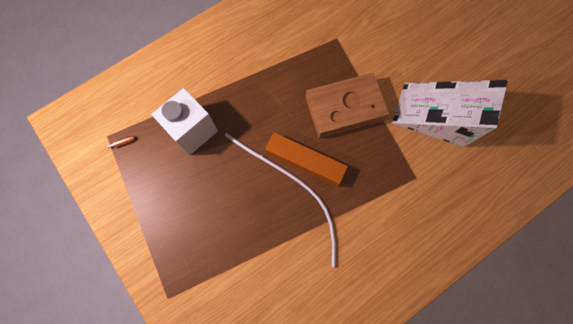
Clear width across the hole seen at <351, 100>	30 mm
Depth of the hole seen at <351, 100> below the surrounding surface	6 mm
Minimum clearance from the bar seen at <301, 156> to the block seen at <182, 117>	87 mm
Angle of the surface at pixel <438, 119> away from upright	52°
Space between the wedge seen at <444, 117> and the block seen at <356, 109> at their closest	13 mm
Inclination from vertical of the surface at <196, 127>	1°
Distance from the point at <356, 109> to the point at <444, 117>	132 mm
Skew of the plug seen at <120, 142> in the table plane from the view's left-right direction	21°
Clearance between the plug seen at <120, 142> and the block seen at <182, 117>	53 mm
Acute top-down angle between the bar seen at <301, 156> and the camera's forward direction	66°
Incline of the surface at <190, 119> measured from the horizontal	0°
